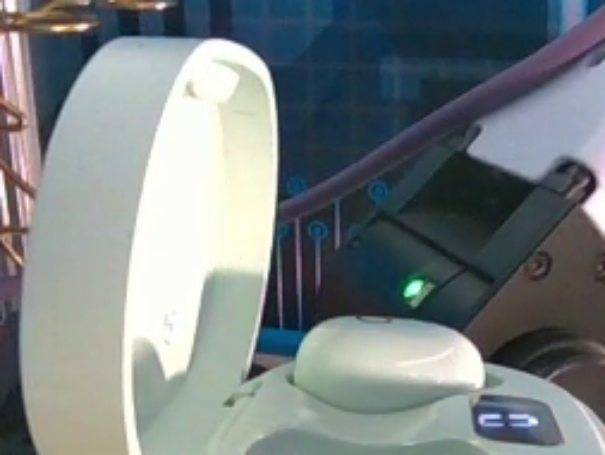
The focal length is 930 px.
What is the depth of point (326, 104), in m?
0.782
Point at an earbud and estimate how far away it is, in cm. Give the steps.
Pixel: (359, 362)
Edge pixels: (295, 362), (484, 370)
Apparent size = √((484 - 295)² + (370 - 362)²) = 189 px
Real size ≈ 1.9 cm
Depth = focal length × real size / apparent size = 930 × 1.9 / 189 = 9.3 cm
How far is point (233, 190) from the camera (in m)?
0.113
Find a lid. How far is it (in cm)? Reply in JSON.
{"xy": [132, 156], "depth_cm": 6.5}
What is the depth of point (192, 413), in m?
0.094
